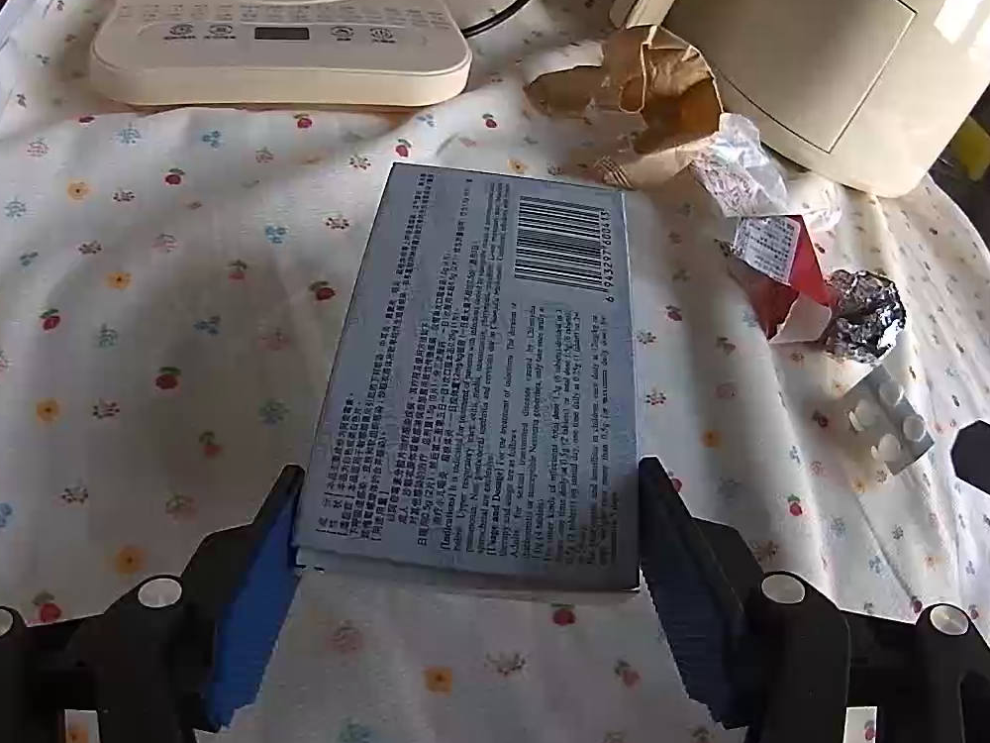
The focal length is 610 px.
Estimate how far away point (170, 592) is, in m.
0.070
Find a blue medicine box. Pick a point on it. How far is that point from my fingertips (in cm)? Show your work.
Where the fingertips would meet: at (466, 478), depth: about 13.1 cm
Blue medicine box: at (483, 368), depth: about 11.8 cm
Forward = object depth - fingertip depth = 11.8 - 13.1 = -1.3 cm
Right of the fingertips: about 0.3 cm
Down from the fingertips: about -2.5 cm
Distance = sqrt(forward^2 + right^2 + down^2) = sqrt((-1.3)^2 + 0.3^2 + (-2.5)^2) = 2.8 cm
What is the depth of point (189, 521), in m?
0.133
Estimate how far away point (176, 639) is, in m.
0.063
